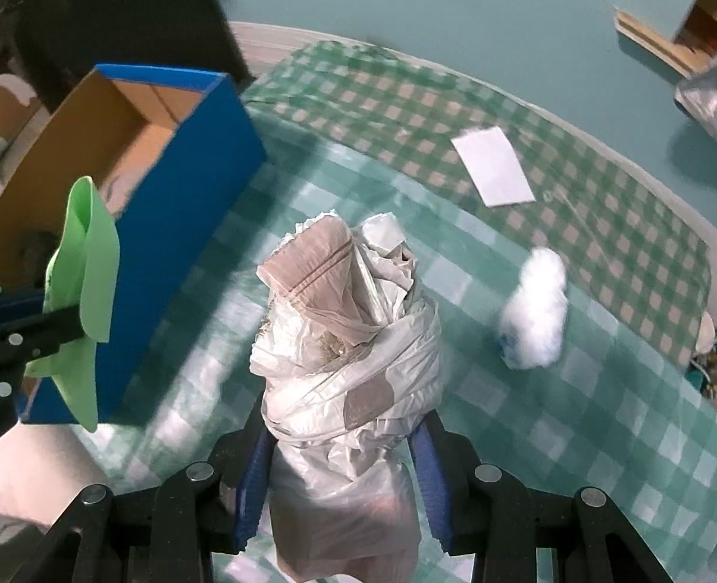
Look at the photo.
What distance is point column 340, row 414 from the camera at? Roughly is fine.
0.09 m
Straight-line distance, point column 254, row 398 to point column 340, row 414? Roughly is fine.
0.21 m
For point column 101, row 479 and point column 156, row 21, which is farther from the camera?
point column 156, row 21
Quick one: point column 428, row 174 nearer the lens than point column 254, row 398?
nope
How far into the scene is point column 594, row 374, counting from the camera? Roughly is fine.
0.26 m
Camera distance of point column 441, row 495? Roughly is fine.
0.07 m
